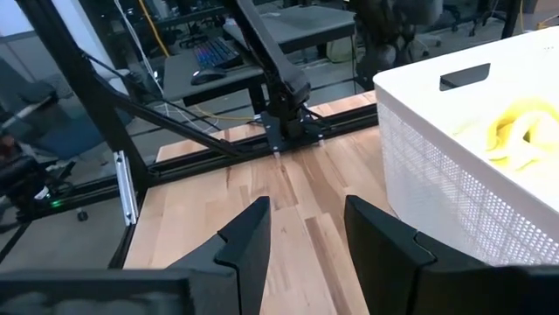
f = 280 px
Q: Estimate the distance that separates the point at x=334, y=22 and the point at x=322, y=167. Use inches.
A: 28.3 inches
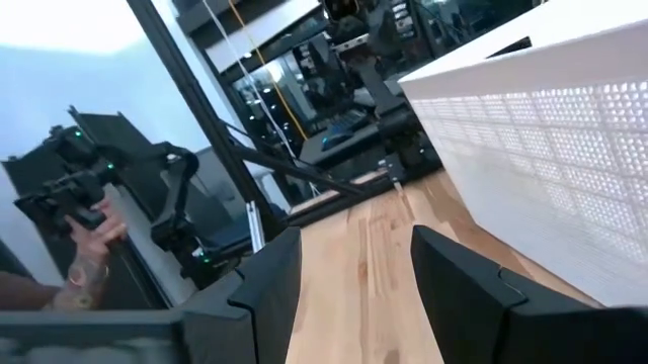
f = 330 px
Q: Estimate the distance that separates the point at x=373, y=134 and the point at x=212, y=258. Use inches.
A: 25.1 inches
